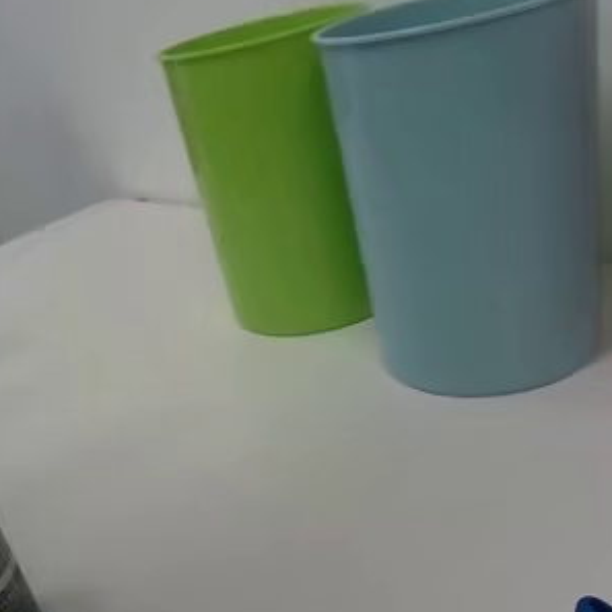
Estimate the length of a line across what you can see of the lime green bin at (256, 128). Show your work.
Actual size ~ 26.3 cm
Opposite edges: (258, 22), (325, 328)
Size in the image = sqrt((325 - 258)**2 + (328 - 22)**2) = 313 px
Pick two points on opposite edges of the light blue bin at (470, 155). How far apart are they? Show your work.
Actual size ~ 14.4 cm
Opposite edges: (357, 219), (597, 166)
Size in the image = sqrt((597 - 357)**2 + (219 - 166)**2) = 246 px
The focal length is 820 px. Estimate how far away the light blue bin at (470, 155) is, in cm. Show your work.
Distance = focal length * actual size / size in the image = 820 * 14.4 / 246 = 48.0 cm
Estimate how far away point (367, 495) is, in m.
0.45
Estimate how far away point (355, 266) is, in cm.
63.1
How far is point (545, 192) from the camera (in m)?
0.45
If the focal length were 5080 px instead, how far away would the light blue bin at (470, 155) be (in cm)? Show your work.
Distance = focal length * actual size / size in the image = 5080 * 14.4 / 246 = 297.4 cm
